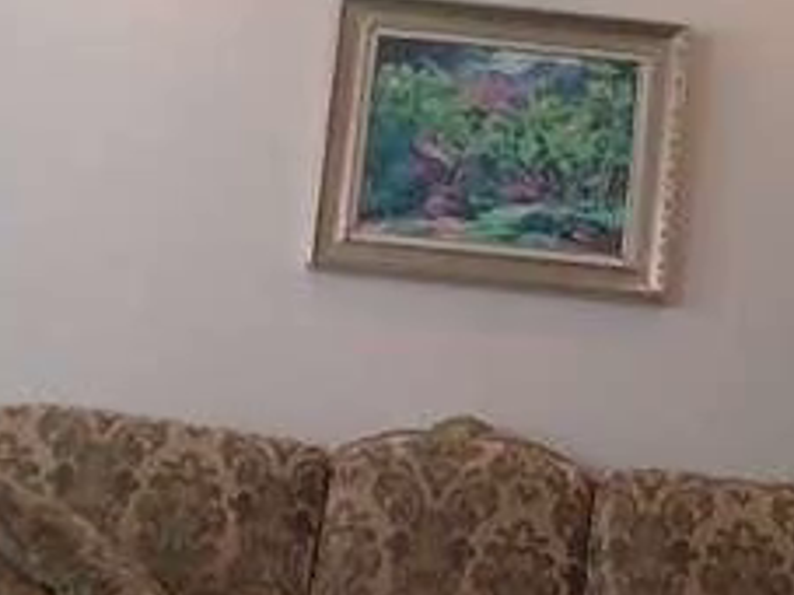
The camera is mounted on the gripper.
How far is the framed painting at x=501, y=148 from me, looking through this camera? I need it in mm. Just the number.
3056

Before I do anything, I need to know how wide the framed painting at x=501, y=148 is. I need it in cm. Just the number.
78.8

